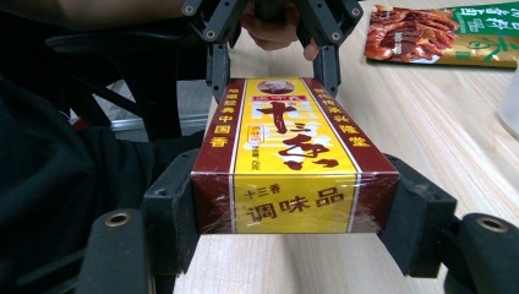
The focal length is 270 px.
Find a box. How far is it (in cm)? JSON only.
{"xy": [293, 174], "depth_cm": 7.5}
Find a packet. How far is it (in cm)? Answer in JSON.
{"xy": [464, 34], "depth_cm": 30.2}
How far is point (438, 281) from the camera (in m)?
0.14
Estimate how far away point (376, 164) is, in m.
0.08
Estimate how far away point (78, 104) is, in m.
1.21
